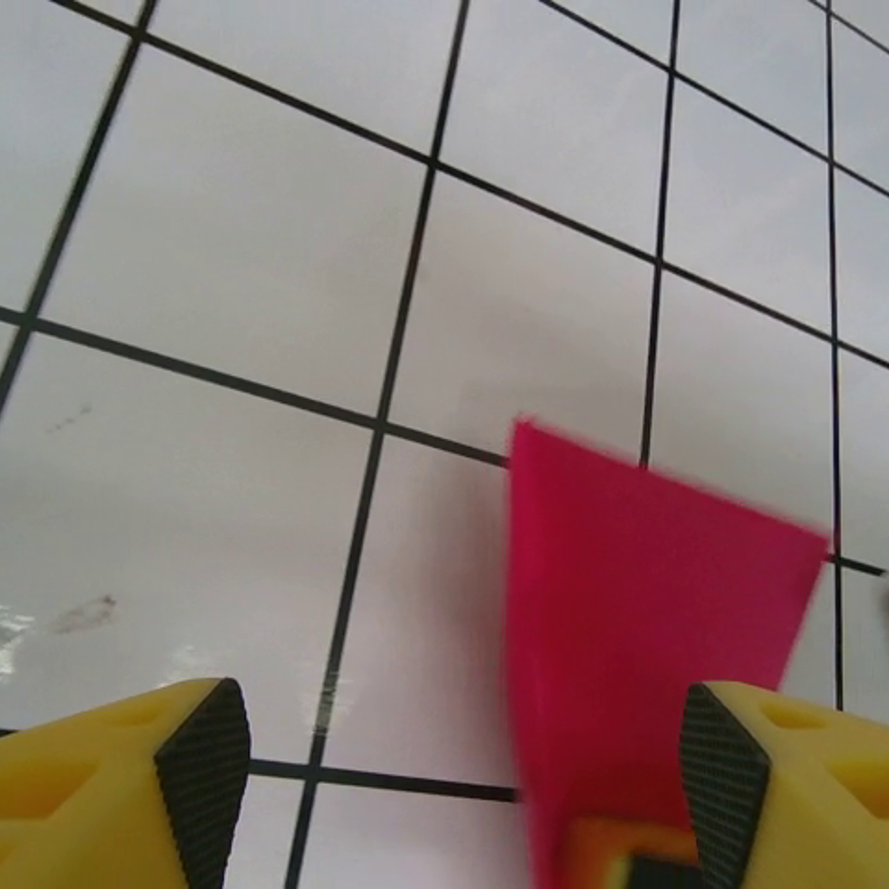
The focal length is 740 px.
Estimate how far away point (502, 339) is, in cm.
25.3
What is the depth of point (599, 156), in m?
0.293
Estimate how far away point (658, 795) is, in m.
0.195
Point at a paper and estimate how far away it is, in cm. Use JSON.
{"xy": [641, 612], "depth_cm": 20.0}
